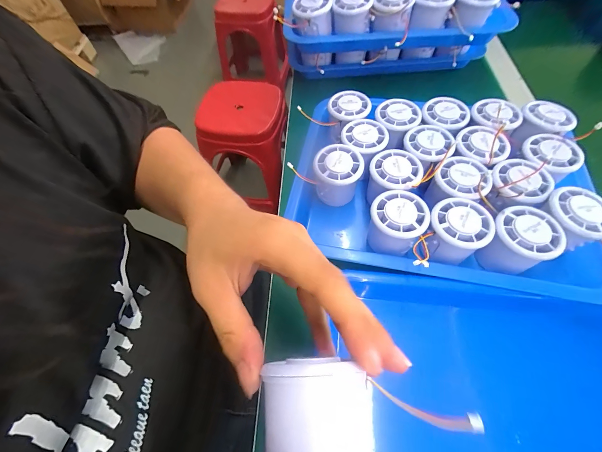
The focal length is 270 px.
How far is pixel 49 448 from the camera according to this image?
188 mm

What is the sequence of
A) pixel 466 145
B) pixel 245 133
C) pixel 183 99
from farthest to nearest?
pixel 183 99, pixel 245 133, pixel 466 145

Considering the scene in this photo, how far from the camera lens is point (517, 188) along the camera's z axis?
27.5cm

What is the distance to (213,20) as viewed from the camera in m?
1.28

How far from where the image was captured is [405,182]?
11.47 inches

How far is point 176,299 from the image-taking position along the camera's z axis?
0.30m

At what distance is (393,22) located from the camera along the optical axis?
0.38 meters

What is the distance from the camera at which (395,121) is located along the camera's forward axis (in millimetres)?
340

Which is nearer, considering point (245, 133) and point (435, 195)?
point (435, 195)

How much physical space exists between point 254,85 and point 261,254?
3.206 ft

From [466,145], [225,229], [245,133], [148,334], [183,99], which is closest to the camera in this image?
[225,229]

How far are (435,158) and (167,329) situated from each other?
34.2cm

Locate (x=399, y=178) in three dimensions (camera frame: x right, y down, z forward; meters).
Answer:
(0.106, -0.051, 0.294)

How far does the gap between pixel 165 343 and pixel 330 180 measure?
0.24 metres

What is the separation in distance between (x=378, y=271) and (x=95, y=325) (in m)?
0.25

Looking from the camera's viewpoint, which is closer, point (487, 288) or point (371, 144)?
point (487, 288)

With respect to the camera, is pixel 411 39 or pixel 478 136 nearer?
pixel 478 136

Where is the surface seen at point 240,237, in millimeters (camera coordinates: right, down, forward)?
(-37, 7, 169)

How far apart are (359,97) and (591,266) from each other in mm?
303

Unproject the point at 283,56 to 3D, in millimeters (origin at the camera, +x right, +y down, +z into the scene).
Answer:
(-113, -1081, 1749)

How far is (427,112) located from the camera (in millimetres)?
347

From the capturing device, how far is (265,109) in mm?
952

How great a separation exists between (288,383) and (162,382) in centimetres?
20.2
